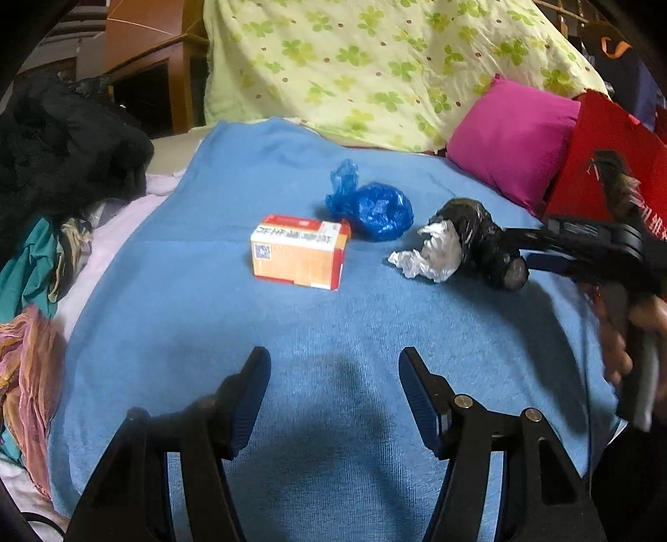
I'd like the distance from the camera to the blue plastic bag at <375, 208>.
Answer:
The blue plastic bag at <375, 208> lies at roughly 26.1 cm from the camera.
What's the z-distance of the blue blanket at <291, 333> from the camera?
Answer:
The blue blanket at <291, 333> sits 19.4 cm from the camera.
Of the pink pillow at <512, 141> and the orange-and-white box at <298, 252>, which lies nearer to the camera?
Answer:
From the camera's viewpoint, the closer of the pink pillow at <512, 141> and the orange-and-white box at <298, 252> is the orange-and-white box.
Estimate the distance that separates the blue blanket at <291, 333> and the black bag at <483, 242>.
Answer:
Measured in 3D, the distance from the blue blanket at <291, 333> to the black bag at <483, 242> is 19.9 cm.
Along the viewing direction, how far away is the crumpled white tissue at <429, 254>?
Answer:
The photo places the crumpled white tissue at <429, 254> at a depth of 22.4 cm.
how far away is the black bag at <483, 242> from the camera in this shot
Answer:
The black bag at <483, 242> sits 21.8 cm from the camera.
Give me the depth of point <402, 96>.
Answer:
From the viewpoint of this photo, point <402, 96> is 72.0 cm away.
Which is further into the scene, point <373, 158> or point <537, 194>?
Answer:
Seen from the camera, of point <373, 158> and point <537, 194> the further one is point <373, 158>.
